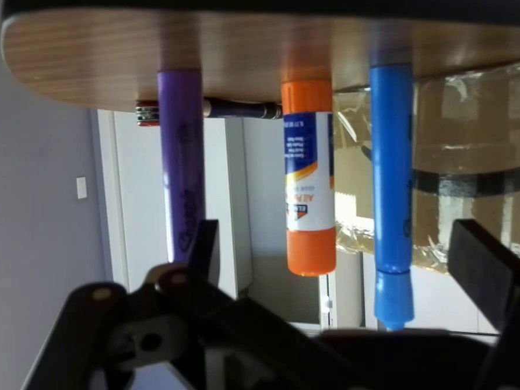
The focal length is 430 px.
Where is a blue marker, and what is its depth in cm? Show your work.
Position in the image: (392, 168)
Endpoints: (373, 189), (412, 188)
Size in pixels = √((412 - 373)² + (189 - 188)²) = 39 px
True size ≈ 1.7 cm
Distance = focal length · true size / size in pixels = 430 · 1.7 / 39 = 18.7 cm
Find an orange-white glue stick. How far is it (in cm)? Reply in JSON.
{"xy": [311, 174], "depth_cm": 22.2}
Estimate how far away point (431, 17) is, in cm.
12.1
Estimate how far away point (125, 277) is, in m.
2.569
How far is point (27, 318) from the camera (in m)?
1.982
